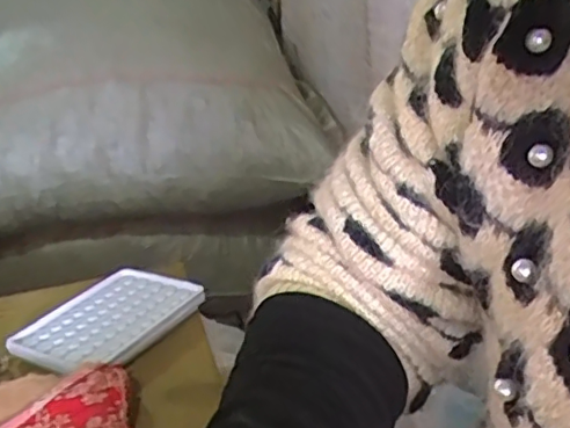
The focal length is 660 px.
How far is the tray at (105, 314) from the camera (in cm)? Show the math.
Endpoints: (6, 348), (204, 289)
Real size ≈ 16.8 cm
Apparent size = √((204 − 6)² + (348 − 289)²) = 207 px
Distance = focal length × real size ÷ apparent size = 660 × 16.8 ÷ 207 = 53.6 cm
